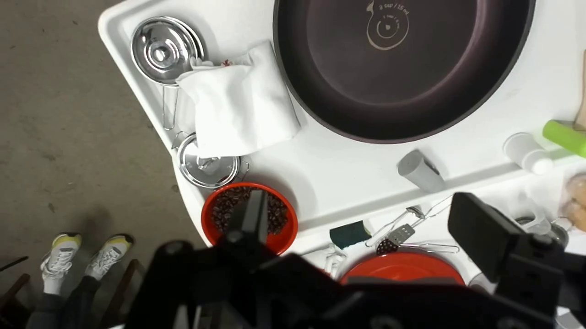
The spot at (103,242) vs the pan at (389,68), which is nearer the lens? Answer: the pan at (389,68)
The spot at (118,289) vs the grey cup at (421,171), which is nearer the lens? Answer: the grey cup at (421,171)
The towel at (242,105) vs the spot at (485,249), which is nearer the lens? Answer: the spot at (485,249)
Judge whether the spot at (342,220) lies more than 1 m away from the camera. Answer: no
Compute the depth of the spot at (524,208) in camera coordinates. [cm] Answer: 57.7 cm
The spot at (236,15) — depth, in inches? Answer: 18.8 in
